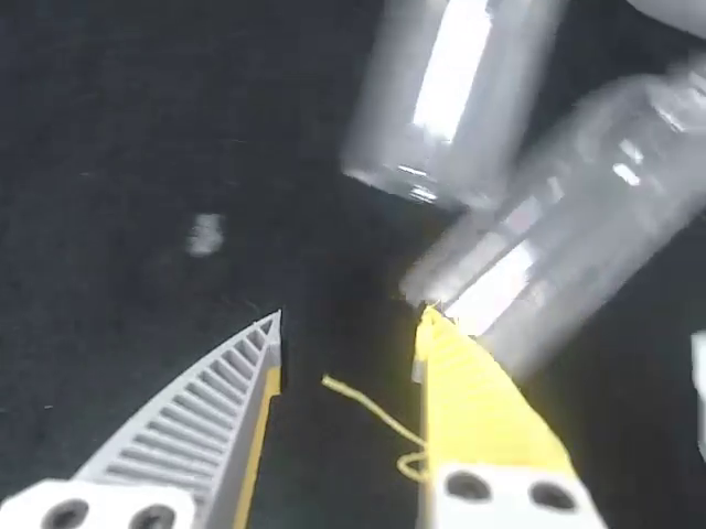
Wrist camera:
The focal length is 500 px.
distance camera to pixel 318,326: 6.4 inches
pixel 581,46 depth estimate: 6.4 inches
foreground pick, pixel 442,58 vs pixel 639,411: Pixel 442,58
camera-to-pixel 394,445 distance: 6.5 inches
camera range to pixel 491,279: 6.2 inches
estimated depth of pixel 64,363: 6.1 inches
